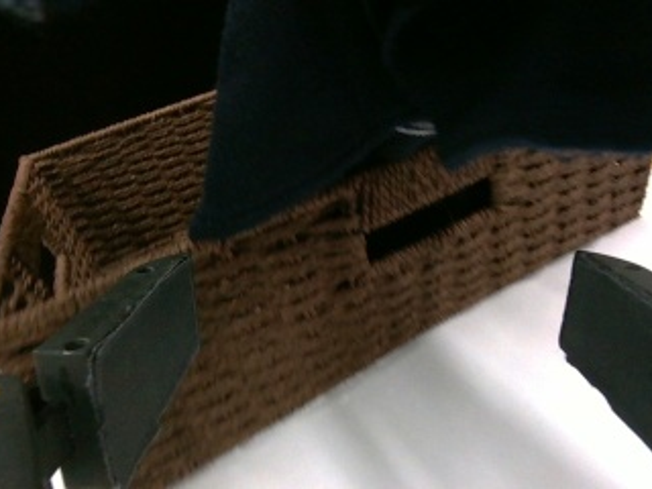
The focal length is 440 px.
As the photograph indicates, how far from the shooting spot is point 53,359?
0.06 metres

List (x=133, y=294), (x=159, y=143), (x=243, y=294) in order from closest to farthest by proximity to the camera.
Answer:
(x=133, y=294), (x=243, y=294), (x=159, y=143)

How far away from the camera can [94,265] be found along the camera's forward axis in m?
0.40

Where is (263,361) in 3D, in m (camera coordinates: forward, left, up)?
(0.213, 0.029, -0.056)

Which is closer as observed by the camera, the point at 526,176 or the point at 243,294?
the point at 243,294

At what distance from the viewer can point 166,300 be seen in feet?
0.28

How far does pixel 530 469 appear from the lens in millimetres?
191

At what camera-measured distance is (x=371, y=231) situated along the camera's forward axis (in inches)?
8.91

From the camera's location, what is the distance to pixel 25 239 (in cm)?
24.7

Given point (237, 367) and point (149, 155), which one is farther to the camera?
point (149, 155)

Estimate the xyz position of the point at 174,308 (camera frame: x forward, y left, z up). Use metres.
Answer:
(0.089, 0.030, -0.013)

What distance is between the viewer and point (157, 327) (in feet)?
0.27

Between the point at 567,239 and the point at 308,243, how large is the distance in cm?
19.1

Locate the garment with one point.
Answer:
[479, 70]

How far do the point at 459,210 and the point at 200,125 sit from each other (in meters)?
0.26

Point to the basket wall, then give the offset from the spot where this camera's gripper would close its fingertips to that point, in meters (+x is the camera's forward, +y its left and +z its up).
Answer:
(318,276), offset (0.093, 0.016, -0.008)

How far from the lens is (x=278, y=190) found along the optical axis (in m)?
0.14

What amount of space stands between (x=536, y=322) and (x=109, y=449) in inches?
9.77

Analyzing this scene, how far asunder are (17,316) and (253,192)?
97 millimetres
